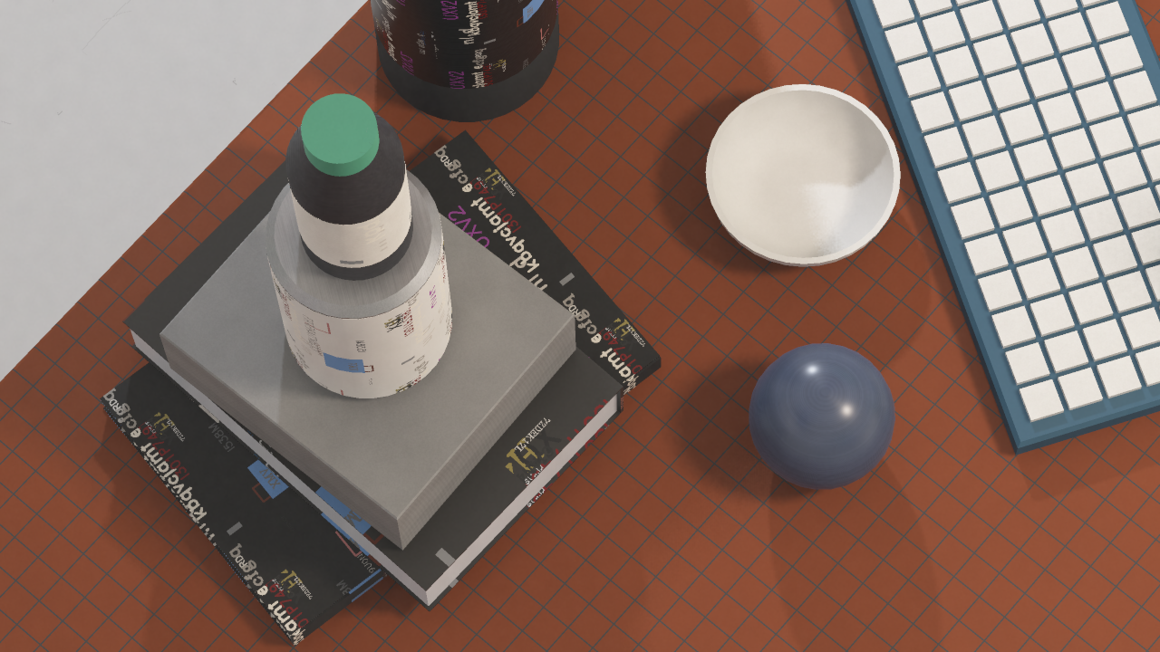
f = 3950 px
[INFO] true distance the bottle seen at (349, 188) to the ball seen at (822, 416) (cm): 30
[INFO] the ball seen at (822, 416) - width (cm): 7
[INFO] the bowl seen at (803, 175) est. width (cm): 9
